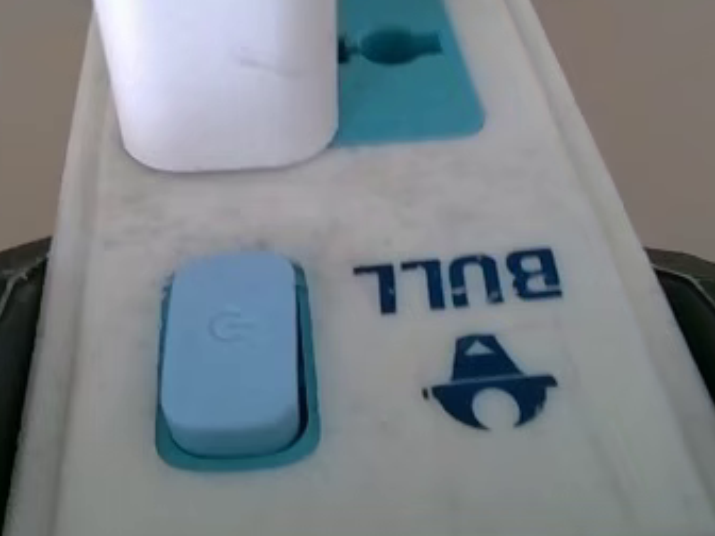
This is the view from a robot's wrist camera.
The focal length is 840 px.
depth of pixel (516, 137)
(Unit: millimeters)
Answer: 90 millimeters from the camera.
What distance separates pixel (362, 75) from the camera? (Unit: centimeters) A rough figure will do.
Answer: Its depth is about 9 centimeters.
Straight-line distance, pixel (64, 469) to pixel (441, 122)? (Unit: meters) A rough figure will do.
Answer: My estimate is 0.05 meters.
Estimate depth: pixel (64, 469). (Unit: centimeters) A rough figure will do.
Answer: Estimated at 7 centimeters.
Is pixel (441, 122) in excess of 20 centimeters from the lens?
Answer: no
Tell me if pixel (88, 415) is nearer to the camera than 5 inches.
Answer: yes
